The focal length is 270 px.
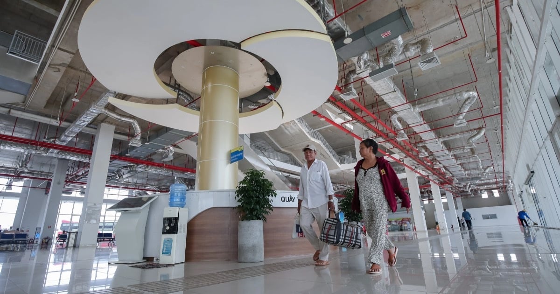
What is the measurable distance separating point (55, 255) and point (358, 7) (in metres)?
11.0

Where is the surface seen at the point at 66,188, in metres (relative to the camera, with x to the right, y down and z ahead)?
(-20.57, 3.98, 26.33)

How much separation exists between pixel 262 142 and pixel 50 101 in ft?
42.2

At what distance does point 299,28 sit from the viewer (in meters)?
5.14

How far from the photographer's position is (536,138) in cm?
1105

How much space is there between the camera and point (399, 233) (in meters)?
19.2

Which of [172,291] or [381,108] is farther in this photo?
[381,108]

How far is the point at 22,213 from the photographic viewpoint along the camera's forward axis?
957 inches

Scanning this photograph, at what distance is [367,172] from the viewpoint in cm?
309

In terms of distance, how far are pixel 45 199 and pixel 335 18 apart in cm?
2991

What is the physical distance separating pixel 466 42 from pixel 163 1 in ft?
32.9

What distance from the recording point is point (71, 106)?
12.5 metres

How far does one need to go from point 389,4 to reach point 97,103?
10.0 m

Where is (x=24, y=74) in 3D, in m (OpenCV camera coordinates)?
(-7.28, -2.06, 7.77)

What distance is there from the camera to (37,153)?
13625 mm

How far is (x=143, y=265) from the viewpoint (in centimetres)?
415

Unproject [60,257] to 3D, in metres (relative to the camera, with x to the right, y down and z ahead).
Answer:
(-5.09, 2.57, 6.34)

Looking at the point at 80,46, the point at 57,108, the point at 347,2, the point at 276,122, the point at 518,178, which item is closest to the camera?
the point at 80,46

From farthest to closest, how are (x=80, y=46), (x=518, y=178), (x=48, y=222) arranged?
(x=518, y=178)
(x=48, y=222)
(x=80, y=46)

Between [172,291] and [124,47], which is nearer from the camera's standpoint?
[172,291]

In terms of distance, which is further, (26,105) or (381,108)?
(381,108)

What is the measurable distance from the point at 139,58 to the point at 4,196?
1116 inches

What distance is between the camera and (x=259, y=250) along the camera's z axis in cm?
446
